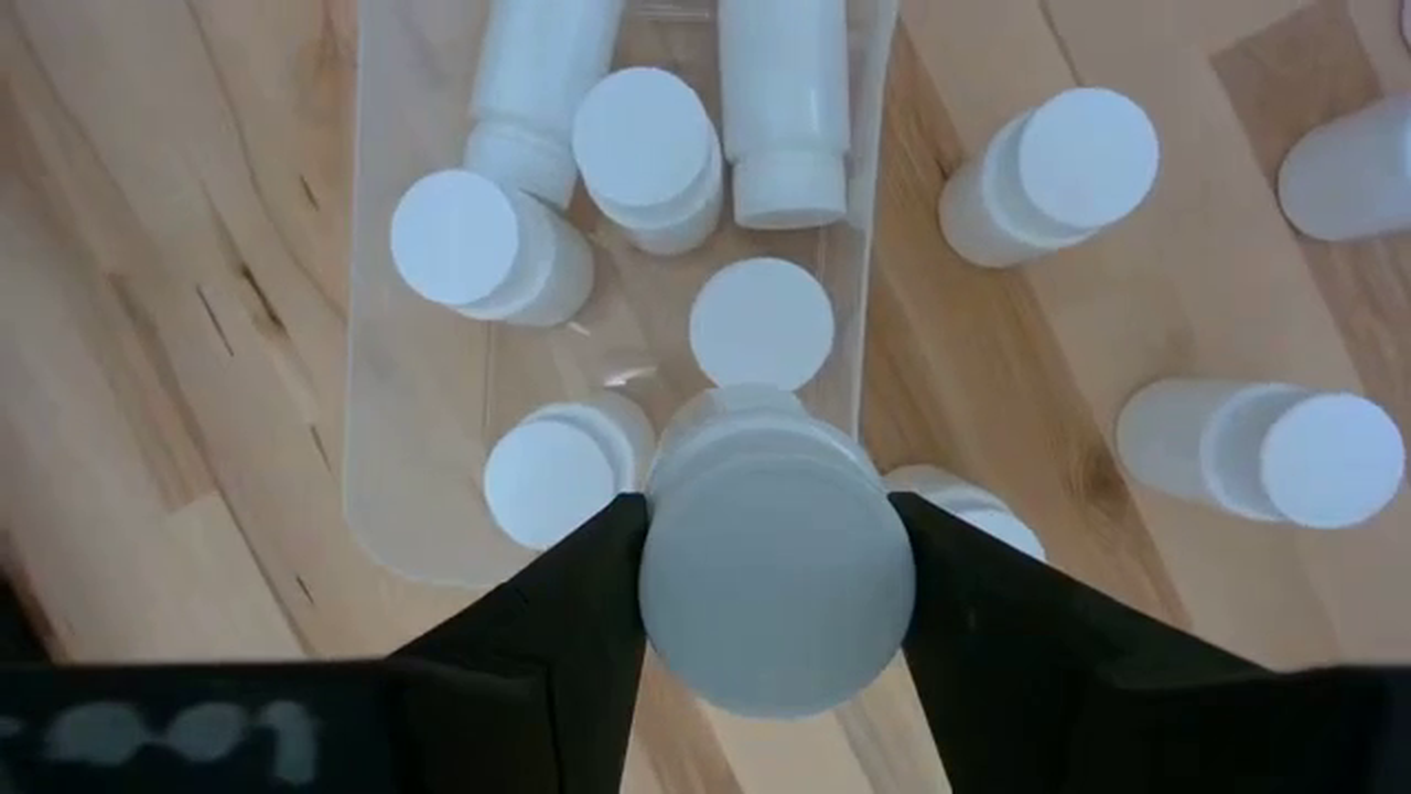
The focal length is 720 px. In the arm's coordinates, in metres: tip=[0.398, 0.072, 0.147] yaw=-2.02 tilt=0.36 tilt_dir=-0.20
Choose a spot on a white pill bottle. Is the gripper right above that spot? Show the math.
White pill bottle: at (772, 578)
Where the gripper would land: (776, 529)
Offset right in the image ≈ -0.001 m
Offset up in the image ≈ -0.003 m
Image right, in the arm's axes = (cos(yaw), sin(yaw)) = (cos(-2.02), sin(-2.02)) = (-0.434, -0.901)
Image up, in the arm's axes = (-sin(yaw), cos(yaw)) = (0.901, -0.434)
Move = offset right * image right + offset up * image up = -0.001 * (-0.434, -0.901) + (-0.003) * (0.901, -0.434) = (-0.002, 0.002) m
Target = tip + move = (0.398, 0.072) + (-0.002, 0.002) = (0.396, 0.074) m
Length of the move = sqrt((-0.002)^2 + 0.002^2) = 0.003 m
Lined up (within 0.02 m)? 0.003 < 0.02, so yes
